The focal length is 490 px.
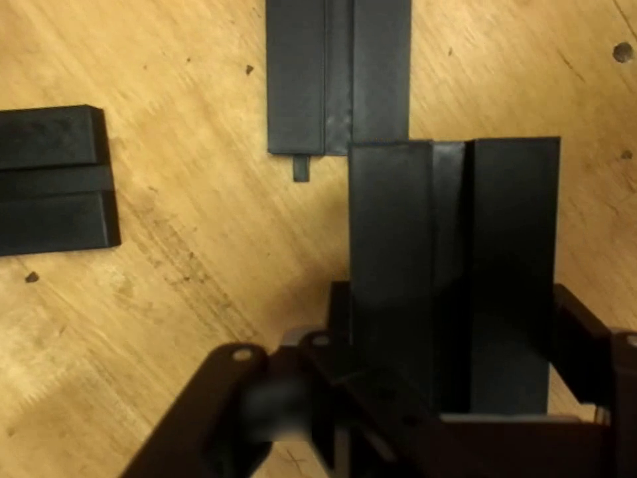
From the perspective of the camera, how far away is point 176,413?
97 mm

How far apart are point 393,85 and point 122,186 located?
0.446 feet

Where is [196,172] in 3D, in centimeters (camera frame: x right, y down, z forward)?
(-5.7, -3.1, 23.7)

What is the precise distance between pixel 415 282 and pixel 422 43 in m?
0.137

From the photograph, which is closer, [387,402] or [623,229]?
[387,402]

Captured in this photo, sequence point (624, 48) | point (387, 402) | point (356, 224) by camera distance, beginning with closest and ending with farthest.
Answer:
point (387, 402) → point (356, 224) → point (624, 48)

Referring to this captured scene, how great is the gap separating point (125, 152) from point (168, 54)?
0.050 meters

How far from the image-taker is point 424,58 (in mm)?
228

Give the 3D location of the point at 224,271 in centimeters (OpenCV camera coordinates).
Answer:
(-4.5, 1.6, 24.2)

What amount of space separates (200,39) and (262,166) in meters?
0.064

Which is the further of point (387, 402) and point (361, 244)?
point (361, 244)

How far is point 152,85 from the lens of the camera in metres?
0.234

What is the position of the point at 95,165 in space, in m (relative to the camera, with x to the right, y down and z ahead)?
(-0.100, -0.033, 0.229)

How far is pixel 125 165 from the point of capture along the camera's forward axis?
238 millimetres

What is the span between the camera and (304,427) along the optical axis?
0.119 metres

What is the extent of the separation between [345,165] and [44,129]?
13.3 centimetres

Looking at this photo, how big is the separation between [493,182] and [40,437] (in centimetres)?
24.8

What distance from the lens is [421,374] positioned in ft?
0.482

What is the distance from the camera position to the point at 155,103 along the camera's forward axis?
0.769ft

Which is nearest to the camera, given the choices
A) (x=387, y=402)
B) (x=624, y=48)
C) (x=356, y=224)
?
(x=387, y=402)

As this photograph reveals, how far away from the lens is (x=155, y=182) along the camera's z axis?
238 millimetres

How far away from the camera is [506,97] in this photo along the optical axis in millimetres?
229
